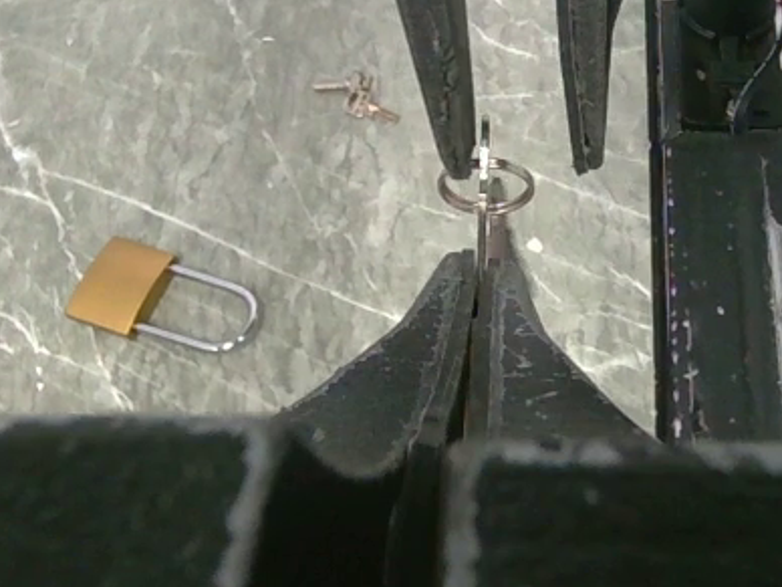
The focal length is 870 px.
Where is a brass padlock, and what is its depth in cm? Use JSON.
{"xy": [123, 285], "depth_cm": 52.9}
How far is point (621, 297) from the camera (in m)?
0.526
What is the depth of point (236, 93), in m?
0.623
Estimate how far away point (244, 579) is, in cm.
3.3
